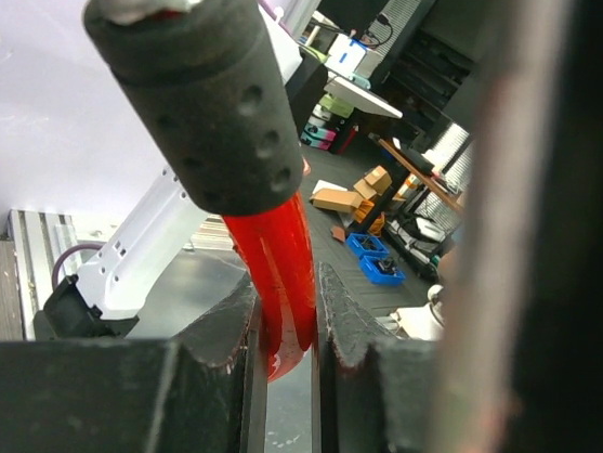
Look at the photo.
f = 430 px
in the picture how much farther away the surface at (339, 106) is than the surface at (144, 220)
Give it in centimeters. 414.6
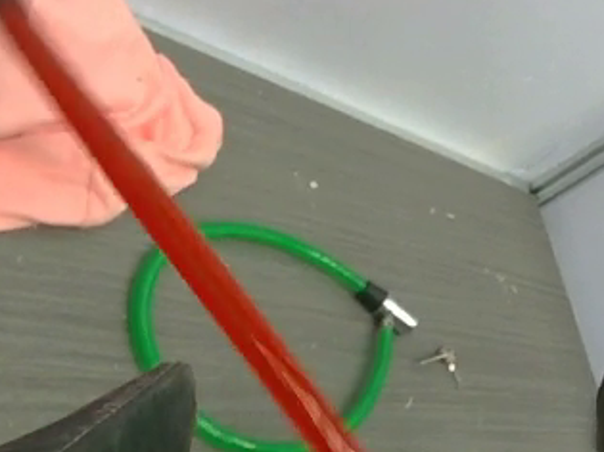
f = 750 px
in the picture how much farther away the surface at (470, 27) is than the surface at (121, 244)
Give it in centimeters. 21.6
